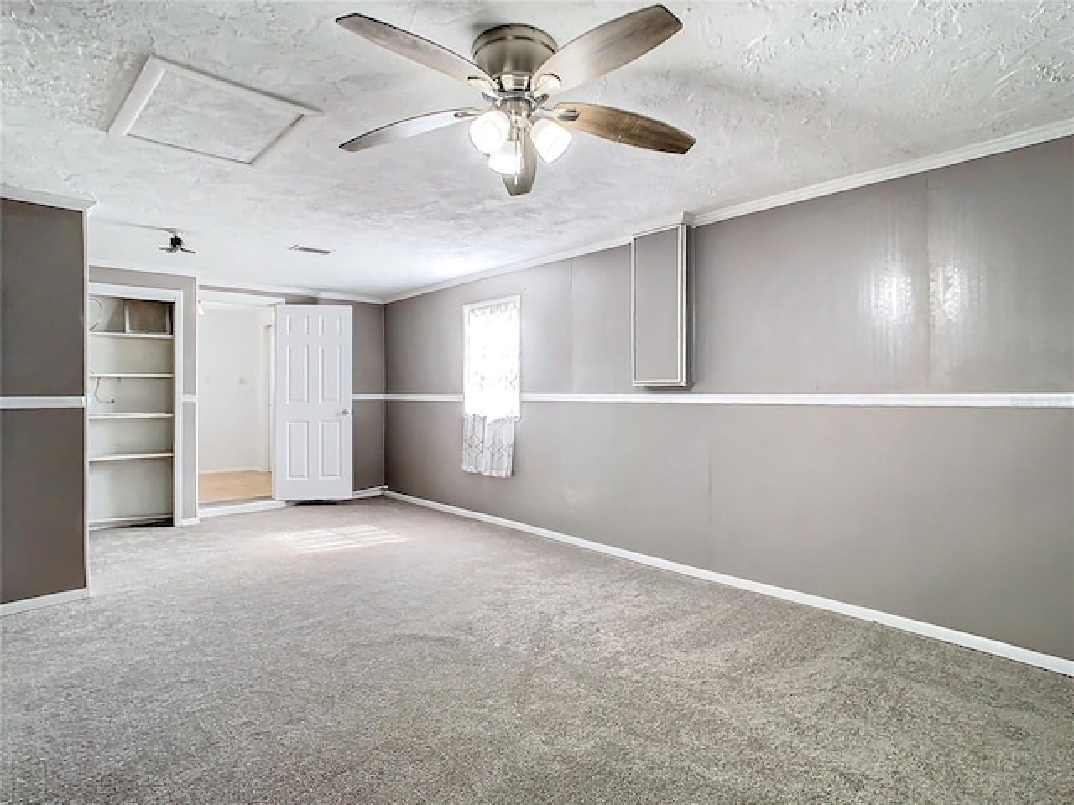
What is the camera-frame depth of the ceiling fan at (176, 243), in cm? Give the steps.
Opposite edges: (161, 250), (194, 250)
Actual size across the view ≈ 24.3 cm
Apparent size = 194 − 161 = 33 px
Focal length ≈ 630 px
Depth = focal length × actual size / apparent size = 630 × 24.3 / 33 = 463.9 cm
